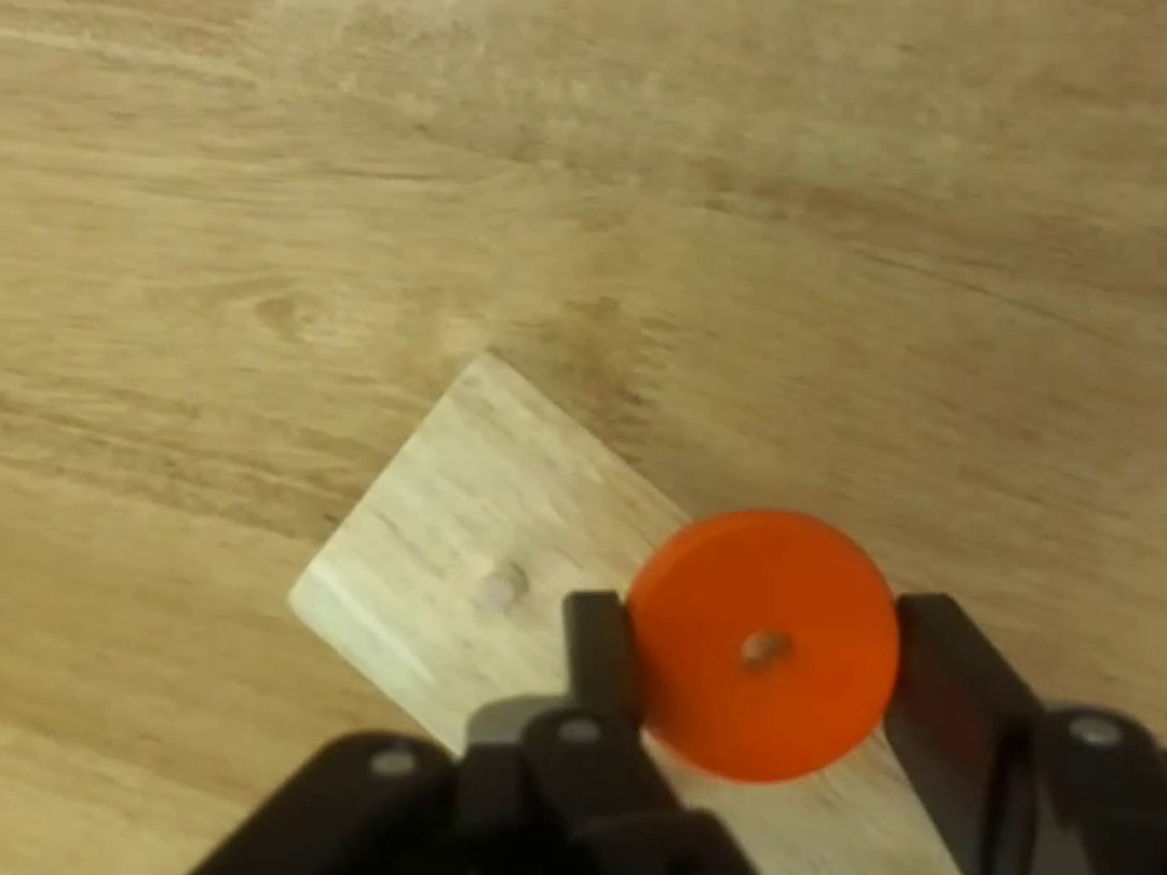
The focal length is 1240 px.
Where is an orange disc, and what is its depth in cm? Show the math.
Location: (756, 603)
Opposite edges: (745, 512), (789, 777)
Size in the image = √((789 - 745)² + (777 - 512)²) = 269 px
Real size ≈ 3.6 cm
Distance = focal length · real size / size in the image = 1240 · 3.6 / 269 = 16.6 cm
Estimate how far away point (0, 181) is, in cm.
22.0
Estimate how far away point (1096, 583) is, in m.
0.197
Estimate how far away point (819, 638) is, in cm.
16.3
